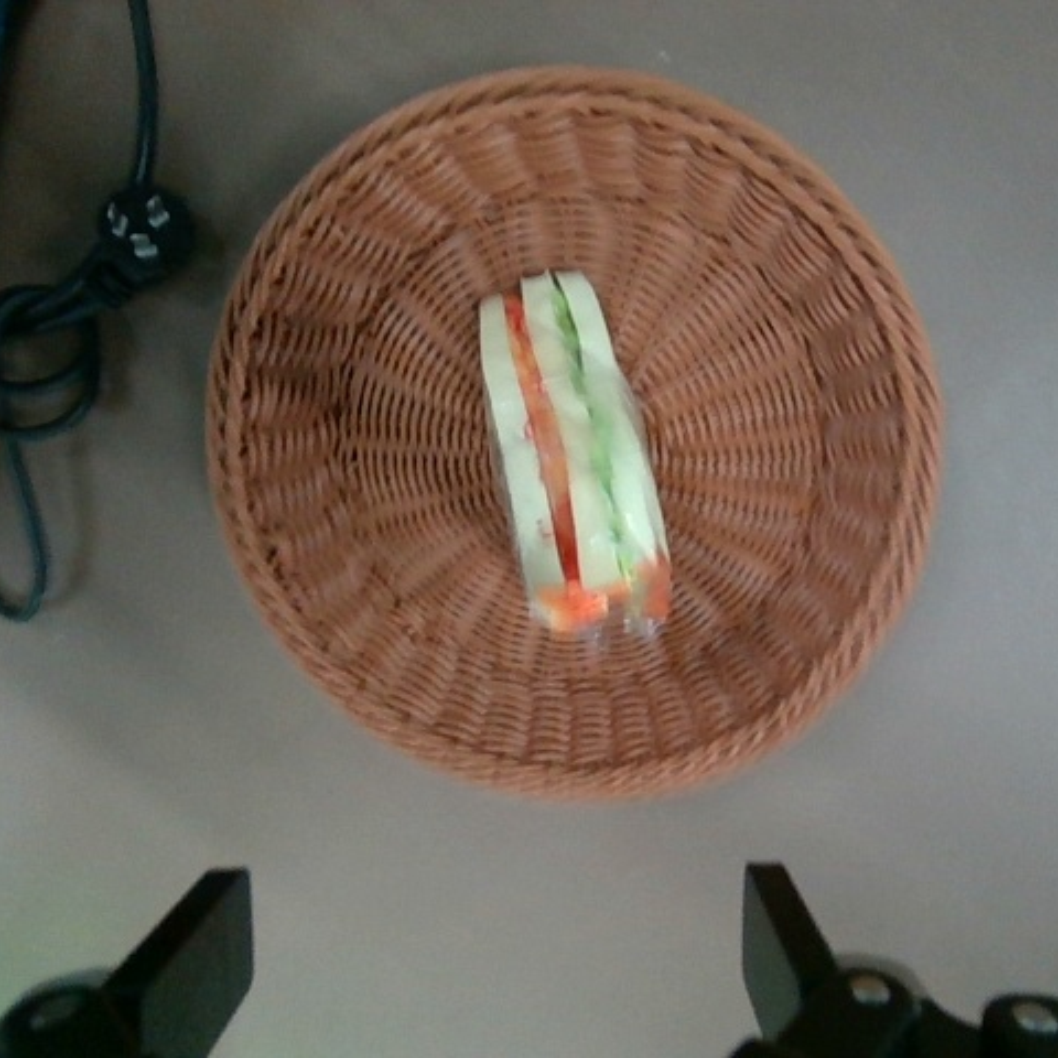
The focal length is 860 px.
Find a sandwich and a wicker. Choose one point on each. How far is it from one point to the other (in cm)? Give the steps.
Sandwich: pixel (574, 474), depth ~ 29.0 cm
Wicker: pixel (351, 620), depth ~ 38.3 cm
Difference across the image ~ 12.0 cm
Depth difference = 38.3 - 29.0 = 9.3 cm
Distance = sqrt(difference across the image**2 + depth difference**2) = sqrt(12.0**2 + 9.3**2) = 15.2 cm
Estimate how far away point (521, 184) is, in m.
0.345
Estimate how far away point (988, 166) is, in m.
0.350
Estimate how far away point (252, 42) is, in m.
0.355
